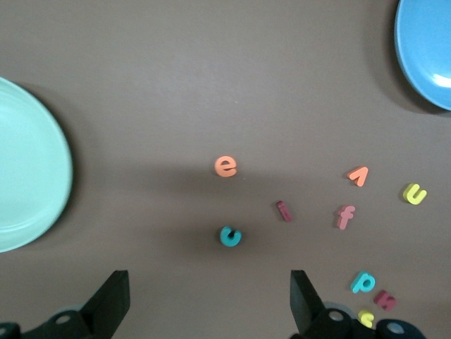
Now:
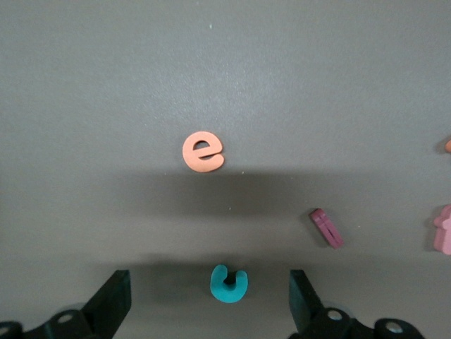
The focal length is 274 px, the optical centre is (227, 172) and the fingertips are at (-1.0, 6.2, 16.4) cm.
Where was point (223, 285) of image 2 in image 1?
[227, 237]
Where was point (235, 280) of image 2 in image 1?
[233, 234]
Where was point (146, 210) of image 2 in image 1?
[186, 194]
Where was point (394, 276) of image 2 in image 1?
[315, 239]
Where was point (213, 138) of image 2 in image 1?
[232, 160]
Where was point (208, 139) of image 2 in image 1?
[229, 160]
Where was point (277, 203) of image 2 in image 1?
[260, 196]
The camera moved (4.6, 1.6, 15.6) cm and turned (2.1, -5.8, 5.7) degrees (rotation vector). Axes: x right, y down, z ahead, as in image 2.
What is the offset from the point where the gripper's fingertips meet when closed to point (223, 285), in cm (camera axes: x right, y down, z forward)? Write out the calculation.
Same point in image 1: (227, 237)
Lens distortion: small
With the camera's turn undone = (227, 237) rotated by (-2.1, 5.8, -5.7) degrees = (262, 246)
Parallax in x = 262 - 223 = 39 px
Pixels from centre = 262 - 227 = 35 px
Depth = (focal length × move right - pixels from centre × move ahead) / parallax = (274 × 4.6 - 35 × 15.6) / 39 = (1260.4 - 546) / 39 = 714.4 / 39 = 18.3 cm
Right of the camera = (x - centre x) × depth / focal length = (223 - 227) × 18.3 / 274 = -0.3 cm
Down from the camera = (y - centre y) × depth / focal length = (285 - 172) × 18.3 / 274 = 7.5 cm
Offset = (right, down, depth) - fingertips = (-0.3, 7.5, 18.3) - (-1.0, 6.2, 16.4) = (0.7, 1.3, 1.9) cm
Would closing now pinch that exact spot? no
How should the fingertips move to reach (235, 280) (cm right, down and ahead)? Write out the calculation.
Same point in image 1: (233, 234)
Lens distortion: small
With the camera's turn undone = (233, 234) rotated by (-2.1, 5.8, -5.7) degrees = (268, 243)
Parallax in y = 243 - 280 = -37 px
Pixels from centre = 243 - 172 = 71 px
Depth = (focal length × move down - pixels from centre × move ahead) / parallax = (274 × 1.6 - 71 × 15.6) / (-37) = (438.4 - 1107.6) / (-37) = -669.2 / (-37) = 18.1 cm
Right of the camera = (x - centre x) × depth / focal length = (235 - 227) × 18.1 / 274 = 0.5 cm
Down from the camera = (y - centre y) × depth / focal length = (280 - 172) × 18.1 / 274 = 7.1 cm
Offset = (right, down, depth) - fingertips = (0.5, 7.1, 18.1) - (-1.0, 6.2, 16.4) = (1.5, 0.9, 1.7) cm
Would closing now pinch that exact spot? no
